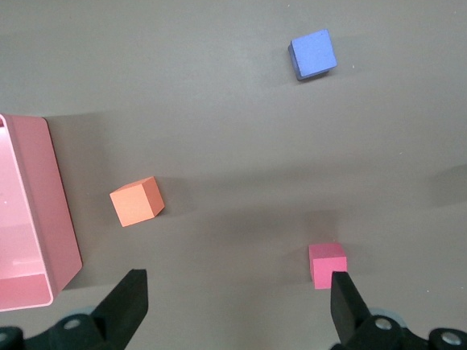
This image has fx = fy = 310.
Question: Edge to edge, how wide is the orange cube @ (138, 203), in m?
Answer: roughly 0.078 m

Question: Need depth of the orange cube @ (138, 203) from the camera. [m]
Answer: roughly 0.526 m

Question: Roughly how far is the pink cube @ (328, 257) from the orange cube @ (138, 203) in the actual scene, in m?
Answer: roughly 0.337 m

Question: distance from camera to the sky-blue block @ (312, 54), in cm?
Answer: roughly 48.5 cm

